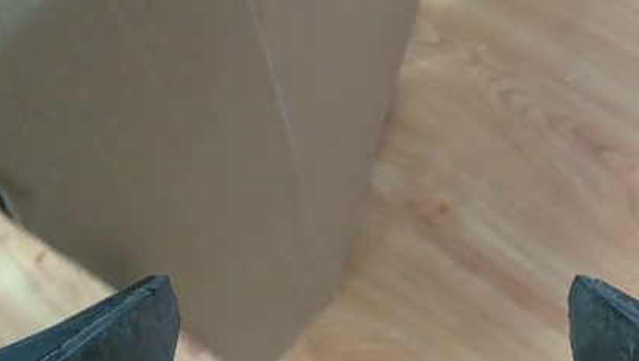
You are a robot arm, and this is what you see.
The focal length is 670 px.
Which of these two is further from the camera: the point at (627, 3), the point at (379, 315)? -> point at (627, 3)
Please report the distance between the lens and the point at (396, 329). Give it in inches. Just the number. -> 15.5
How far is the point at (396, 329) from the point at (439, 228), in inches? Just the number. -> 2.8
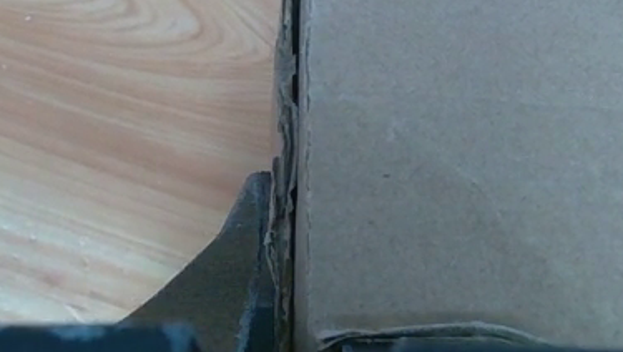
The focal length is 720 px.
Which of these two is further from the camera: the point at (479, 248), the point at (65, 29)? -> point at (65, 29)
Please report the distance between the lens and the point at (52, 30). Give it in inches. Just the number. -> 12.2
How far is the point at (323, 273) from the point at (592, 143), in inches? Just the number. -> 1.5
